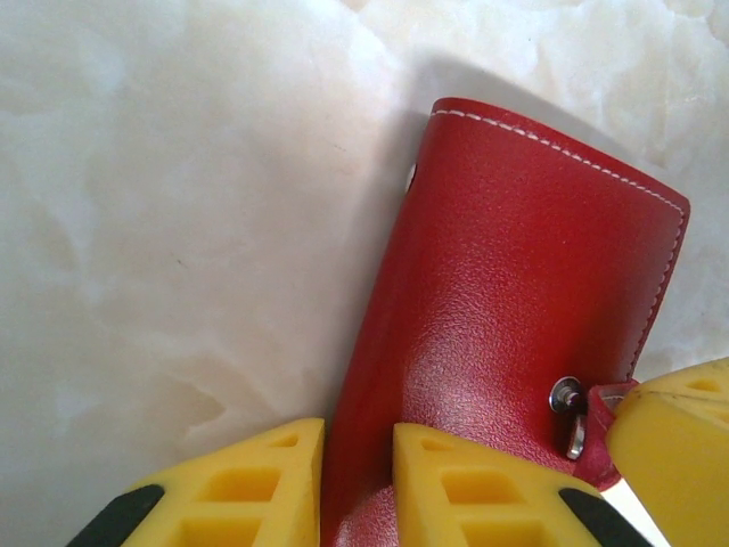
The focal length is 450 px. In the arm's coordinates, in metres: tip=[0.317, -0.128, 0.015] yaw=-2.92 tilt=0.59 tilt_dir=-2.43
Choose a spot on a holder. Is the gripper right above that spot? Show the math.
Holder: at (513, 296)
Going straight down, the gripper lands at: (360, 440)
Error right in the image ≈ 0.028 m
Error up in the image ≈ 0.031 m
Image right, in the arm's axes = (cos(yaw), sin(yaw)) = (cos(-2.92), sin(-2.92)) = (-0.976, -0.220)
Image up, in the arm's axes = (-sin(yaw), cos(yaw)) = (0.220, -0.976)
Move = error right * image right + error up * image up = 0.028 * (-0.976, -0.220) + 0.031 * (0.220, -0.976) = (-0.021, -0.036) m
New position = tip + move = (0.317, -0.128) + (-0.021, -0.036) = (0.296, -0.164) m
Distance to move = sqrt((-0.021)^2 + (-0.036)^2) = 0.042 m
Lined up (within 0.02 m)? 0.042 >= 0.02, so no
